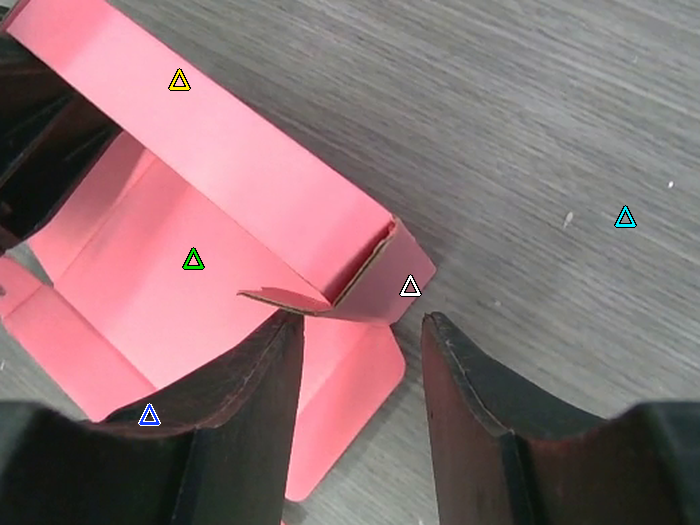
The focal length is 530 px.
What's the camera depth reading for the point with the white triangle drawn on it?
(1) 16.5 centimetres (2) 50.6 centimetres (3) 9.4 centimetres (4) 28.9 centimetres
1
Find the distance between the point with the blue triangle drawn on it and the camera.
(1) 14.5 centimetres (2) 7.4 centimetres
2
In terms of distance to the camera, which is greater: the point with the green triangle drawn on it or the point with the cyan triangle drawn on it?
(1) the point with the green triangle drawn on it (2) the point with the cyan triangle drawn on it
1
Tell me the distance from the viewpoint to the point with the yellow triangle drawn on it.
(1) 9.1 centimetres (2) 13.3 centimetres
2
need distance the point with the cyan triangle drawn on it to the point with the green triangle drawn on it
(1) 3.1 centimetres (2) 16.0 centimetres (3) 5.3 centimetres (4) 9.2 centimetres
2
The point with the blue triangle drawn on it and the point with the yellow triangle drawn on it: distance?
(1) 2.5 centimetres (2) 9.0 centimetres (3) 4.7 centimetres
2
